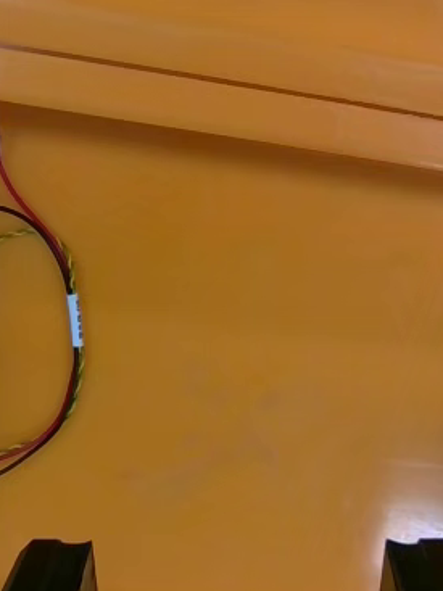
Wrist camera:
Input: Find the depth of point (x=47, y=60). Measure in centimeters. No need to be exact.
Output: 18 cm.
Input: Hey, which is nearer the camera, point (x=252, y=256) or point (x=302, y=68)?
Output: Point (x=302, y=68).
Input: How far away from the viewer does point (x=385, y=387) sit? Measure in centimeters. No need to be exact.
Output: It's about 29 cm away.
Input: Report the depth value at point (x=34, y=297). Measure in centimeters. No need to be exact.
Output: Approximately 27 cm.
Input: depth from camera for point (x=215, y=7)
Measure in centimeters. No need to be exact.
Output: Close to 24 cm.
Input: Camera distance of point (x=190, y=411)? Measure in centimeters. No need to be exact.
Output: Maybe 29 cm.
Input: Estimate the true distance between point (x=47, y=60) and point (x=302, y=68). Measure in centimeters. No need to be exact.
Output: I get 8 cm.
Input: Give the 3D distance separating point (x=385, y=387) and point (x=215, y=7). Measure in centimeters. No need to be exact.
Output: Straight line: 18 cm.
